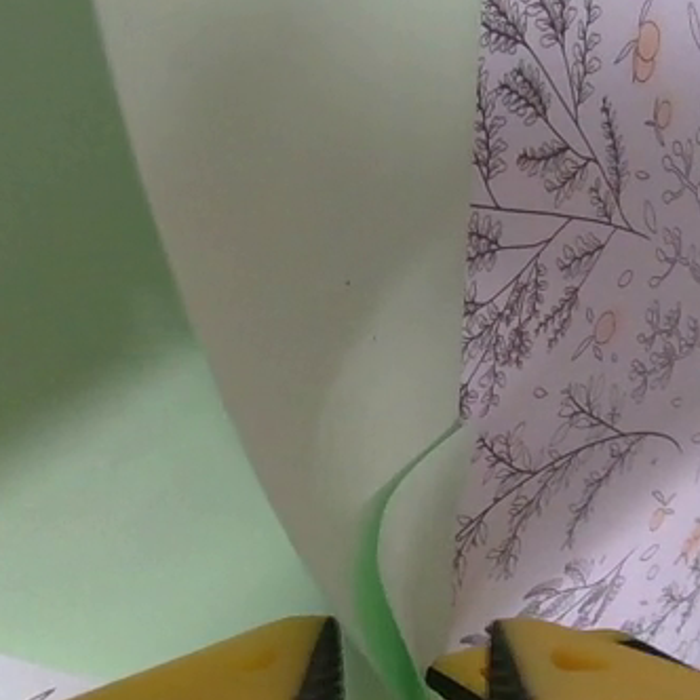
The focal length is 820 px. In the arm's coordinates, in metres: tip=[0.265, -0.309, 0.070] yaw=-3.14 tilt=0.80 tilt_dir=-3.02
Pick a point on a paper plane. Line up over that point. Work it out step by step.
Paper plane: at (224, 266)
Where the gripper would land: (170, 491)
Error right in the image ≈ 0.013 m
Error up in the image ≈ 0.034 m
Image right, in the arm's axes = (cos(yaw), sin(yaw)) = (cos(-3.14), sin(-3.14)) = (-1.000, -0.002)
Image up, in the arm's axes = (-sin(yaw), cos(yaw)) = (0.002, -1.000)
Move = error right · image right + error up · image up = 0.013 · (-1.000, -0.002) + 0.034 · (0.002, -1.000) = (-0.013, -0.034) m
Target = tip + move = (0.265, -0.309) + (-0.013, -0.034) = (0.252, -0.343) m
Distance to move = √((-0.013)² + (-0.034)²) = 0.036 m
Lined up already (within 0.02 m)? 0.036 ≥ 0.02, so no
